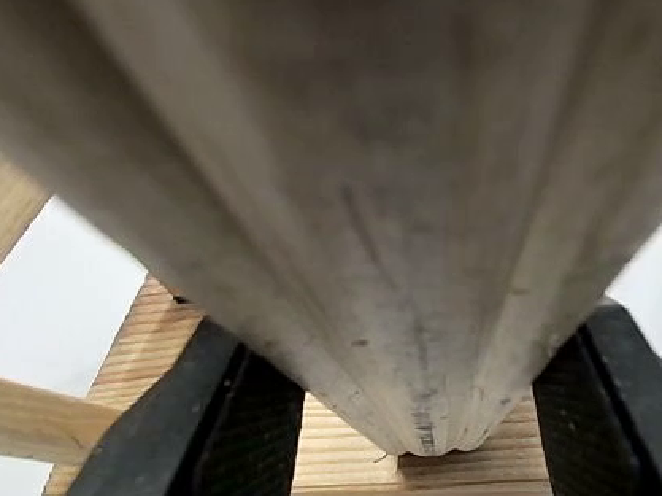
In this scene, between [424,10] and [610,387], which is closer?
[424,10]

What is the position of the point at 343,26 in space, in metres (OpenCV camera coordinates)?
(0.001, -0.016, 0.034)

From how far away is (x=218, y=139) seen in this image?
1.64 inches

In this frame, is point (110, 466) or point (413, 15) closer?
point (413, 15)

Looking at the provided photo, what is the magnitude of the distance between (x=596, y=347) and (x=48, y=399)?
0.178m

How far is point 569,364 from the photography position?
66 mm

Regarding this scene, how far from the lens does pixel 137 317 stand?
24.6 cm

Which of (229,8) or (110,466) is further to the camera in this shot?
(110,466)

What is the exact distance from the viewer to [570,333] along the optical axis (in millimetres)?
64

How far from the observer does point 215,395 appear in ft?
0.210

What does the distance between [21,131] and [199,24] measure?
0.058 feet

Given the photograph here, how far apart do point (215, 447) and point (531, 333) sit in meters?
0.043

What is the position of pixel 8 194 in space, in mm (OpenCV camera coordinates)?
(-110, -18, 186)

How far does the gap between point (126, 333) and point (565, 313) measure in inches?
8.79

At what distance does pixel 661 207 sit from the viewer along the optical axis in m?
0.044

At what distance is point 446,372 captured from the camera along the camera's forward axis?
0.070m

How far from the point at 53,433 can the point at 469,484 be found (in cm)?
13.9

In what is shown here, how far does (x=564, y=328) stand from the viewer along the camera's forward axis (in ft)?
0.206

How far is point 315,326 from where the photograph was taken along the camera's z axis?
2.40 inches

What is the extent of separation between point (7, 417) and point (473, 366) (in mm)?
160

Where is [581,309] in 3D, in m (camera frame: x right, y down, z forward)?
(0.032, 0.008, 0.058)
